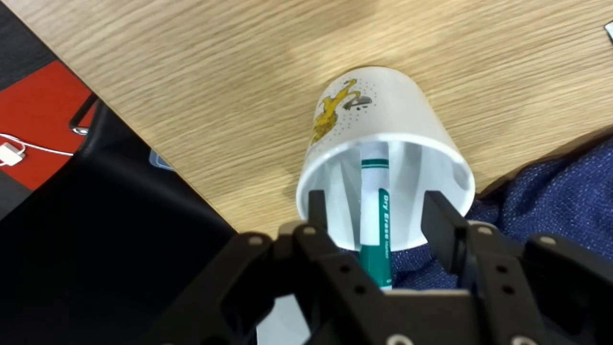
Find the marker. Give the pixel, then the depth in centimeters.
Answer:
(370, 222), 21.3 centimeters

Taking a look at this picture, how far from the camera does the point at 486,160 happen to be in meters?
0.287

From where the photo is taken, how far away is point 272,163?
293 mm

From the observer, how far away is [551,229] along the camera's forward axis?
0.289m

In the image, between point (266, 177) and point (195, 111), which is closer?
point (195, 111)

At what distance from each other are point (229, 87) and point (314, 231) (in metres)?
0.156

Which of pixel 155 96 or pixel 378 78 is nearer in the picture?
pixel 378 78

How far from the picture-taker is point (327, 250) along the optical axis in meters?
0.110

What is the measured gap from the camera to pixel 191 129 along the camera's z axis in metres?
0.271

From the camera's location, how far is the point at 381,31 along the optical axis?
0.216 metres

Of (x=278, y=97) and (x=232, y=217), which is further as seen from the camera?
(x=232, y=217)

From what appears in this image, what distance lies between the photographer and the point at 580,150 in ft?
0.910

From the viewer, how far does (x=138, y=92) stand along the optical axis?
249mm

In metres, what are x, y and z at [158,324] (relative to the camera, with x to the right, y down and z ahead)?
(-0.036, 0.036, 0.083)

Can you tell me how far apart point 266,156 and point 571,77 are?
22.2 cm

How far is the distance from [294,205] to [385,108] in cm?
17.1

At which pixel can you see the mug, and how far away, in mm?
[392, 110], 179 mm

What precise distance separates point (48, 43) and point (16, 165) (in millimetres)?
1465

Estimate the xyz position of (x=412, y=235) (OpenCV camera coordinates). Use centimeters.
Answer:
(6.5, 3.9, 22.2)
